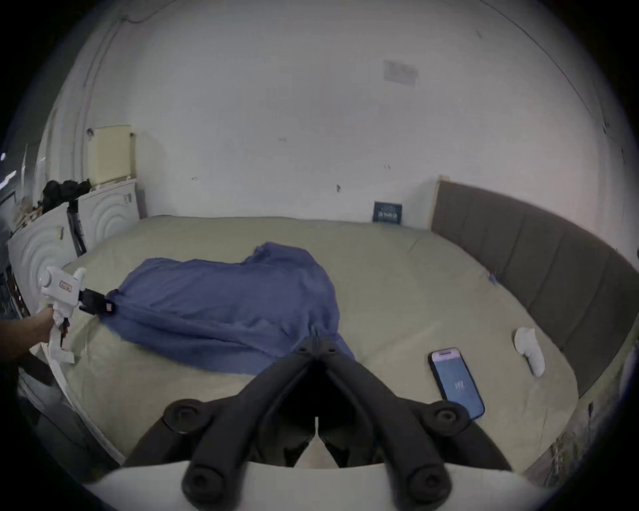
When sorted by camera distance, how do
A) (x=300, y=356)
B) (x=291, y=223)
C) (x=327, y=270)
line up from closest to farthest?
(x=300, y=356) < (x=327, y=270) < (x=291, y=223)

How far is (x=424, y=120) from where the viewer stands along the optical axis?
0.827 metres

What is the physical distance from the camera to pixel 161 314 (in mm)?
317

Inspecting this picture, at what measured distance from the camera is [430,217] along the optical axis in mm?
1038

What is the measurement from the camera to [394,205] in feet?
3.512

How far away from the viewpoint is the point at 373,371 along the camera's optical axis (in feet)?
0.864

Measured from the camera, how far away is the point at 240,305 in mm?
382

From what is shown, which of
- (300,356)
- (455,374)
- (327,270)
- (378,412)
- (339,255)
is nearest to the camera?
(378,412)

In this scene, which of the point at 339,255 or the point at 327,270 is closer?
the point at 327,270

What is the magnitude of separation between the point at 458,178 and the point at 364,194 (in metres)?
0.662

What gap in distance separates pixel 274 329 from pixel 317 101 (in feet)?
3.731

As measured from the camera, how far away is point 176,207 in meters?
1.153

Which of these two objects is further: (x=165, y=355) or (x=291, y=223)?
(x=291, y=223)

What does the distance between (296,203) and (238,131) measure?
596 mm

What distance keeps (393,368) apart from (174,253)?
76.8 centimetres

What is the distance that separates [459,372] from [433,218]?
939mm

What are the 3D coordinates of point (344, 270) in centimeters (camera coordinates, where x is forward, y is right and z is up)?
(54.5, 7.1, -4.4)

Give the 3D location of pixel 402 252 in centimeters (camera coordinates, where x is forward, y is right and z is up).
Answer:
(66.7, 31.2, 1.4)

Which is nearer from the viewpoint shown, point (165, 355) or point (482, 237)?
point (165, 355)

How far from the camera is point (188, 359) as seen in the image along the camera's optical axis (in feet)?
0.806

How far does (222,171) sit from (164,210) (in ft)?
2.168

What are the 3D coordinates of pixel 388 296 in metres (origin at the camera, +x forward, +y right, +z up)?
(0.436, 0.167, -0.099)

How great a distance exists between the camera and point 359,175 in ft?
3.340
